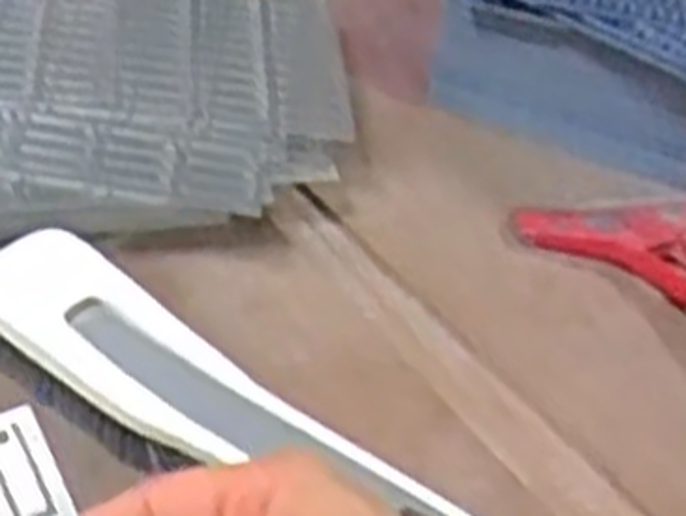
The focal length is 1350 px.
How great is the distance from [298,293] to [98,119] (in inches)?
4.21

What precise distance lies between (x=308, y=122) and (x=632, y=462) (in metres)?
0.183

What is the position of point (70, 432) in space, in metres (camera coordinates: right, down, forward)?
(-0.093, 0.060, 0.455)

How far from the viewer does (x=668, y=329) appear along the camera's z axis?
0.562 metres

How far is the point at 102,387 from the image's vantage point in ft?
1.452

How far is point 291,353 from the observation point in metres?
0.517

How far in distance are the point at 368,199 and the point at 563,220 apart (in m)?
0.083

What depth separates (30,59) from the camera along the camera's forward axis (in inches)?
22.00

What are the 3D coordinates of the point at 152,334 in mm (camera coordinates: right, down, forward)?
(-65, 26, 461)

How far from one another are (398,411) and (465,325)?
58mm

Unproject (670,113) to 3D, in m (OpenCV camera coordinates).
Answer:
(0.145, -0.065, 0.629)

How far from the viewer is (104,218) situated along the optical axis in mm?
510

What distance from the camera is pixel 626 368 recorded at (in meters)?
0.539

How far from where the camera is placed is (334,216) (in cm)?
57.5

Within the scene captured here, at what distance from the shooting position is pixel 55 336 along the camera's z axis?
0.450 meters

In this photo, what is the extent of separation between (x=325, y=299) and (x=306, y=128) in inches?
2.81

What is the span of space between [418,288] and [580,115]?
134 millimetres

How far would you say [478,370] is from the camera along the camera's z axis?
52.5cm
